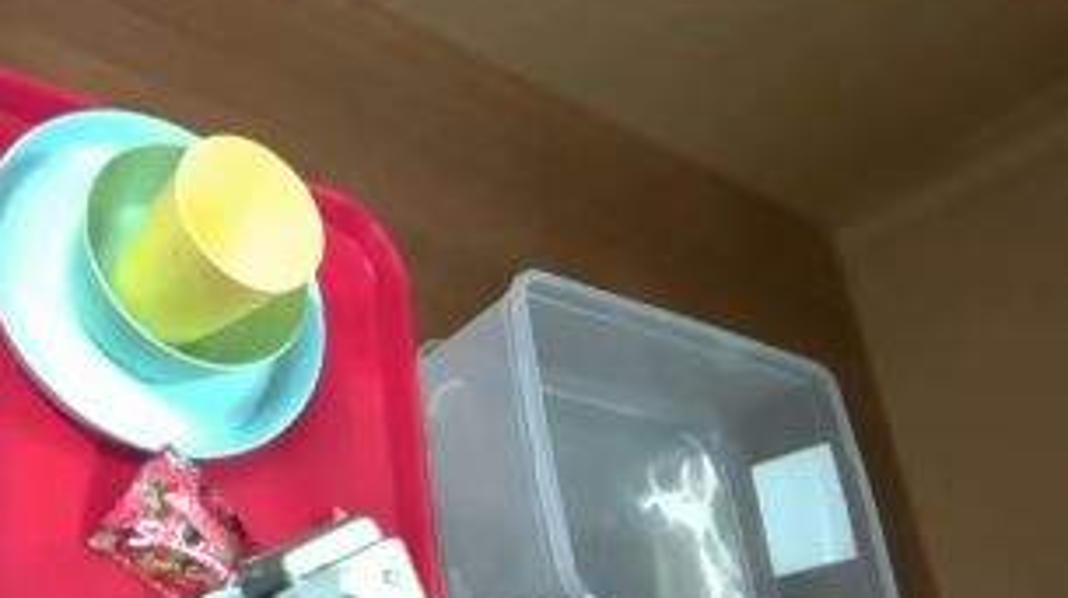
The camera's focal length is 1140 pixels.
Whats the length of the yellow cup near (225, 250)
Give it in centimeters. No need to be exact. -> 10 centimeters
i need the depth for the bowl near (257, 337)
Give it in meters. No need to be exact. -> 0.53 meters
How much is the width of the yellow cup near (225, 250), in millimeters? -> 67 millimeters
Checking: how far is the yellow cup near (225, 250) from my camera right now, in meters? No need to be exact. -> 0.48 meters
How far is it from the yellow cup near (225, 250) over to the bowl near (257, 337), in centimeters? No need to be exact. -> 6 centimeters
